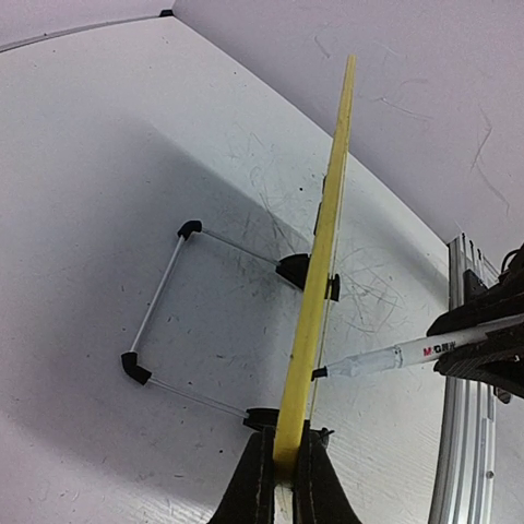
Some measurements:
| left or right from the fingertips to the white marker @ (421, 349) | right |
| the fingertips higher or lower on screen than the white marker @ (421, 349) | lower |
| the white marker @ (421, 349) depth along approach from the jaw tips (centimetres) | 4.6 |
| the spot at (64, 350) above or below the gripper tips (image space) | above |
